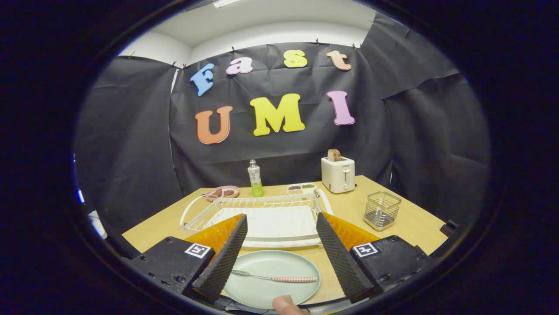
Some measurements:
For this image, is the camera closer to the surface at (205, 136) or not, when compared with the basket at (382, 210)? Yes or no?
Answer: No.
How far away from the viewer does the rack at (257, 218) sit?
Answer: 45.8 cm.
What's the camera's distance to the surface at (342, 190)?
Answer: 61.2 cm.
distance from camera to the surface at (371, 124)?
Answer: 89.3 cm.
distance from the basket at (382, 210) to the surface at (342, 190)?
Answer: 32.5 cm.
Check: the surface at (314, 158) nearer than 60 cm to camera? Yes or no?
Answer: No.
